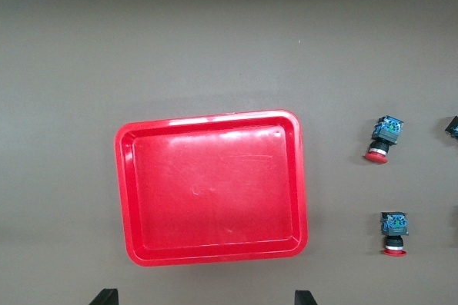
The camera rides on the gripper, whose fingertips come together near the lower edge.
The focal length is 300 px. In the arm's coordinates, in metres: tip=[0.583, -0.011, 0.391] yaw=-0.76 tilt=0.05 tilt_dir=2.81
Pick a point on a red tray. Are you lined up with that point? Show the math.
Red tray: at (212, 188)
Where the gripper would land: (231, 193)
Offset right in the image ≈ -0.034 m
Offset up in the image ≈ 0.010 m
Image right, in the arm's axes = (cos(yaw), sin(yaw)) = (cos(-0.76), sin(-0.76)) = (0.725, -0.689)
Image up, in the arm's axes = (-sin(yaw), cos(yaw)) = (0.689, 0.725)
Move = offset right · image right + offset up · image up = -0.034 · (0.725, -0.689) + 0.010 · (0.689, 0.725) = (-0.018, 0.031) m
New position = tip + move = (0.583, -0.011) + (-0.018, 0.031) = (0.565, 0.020) m
Distance to move = √((-0.018)² + 0.031²) = 0.036 m
Lined up (within 0.02 m)? 0.036 ≥ 0.02, so no
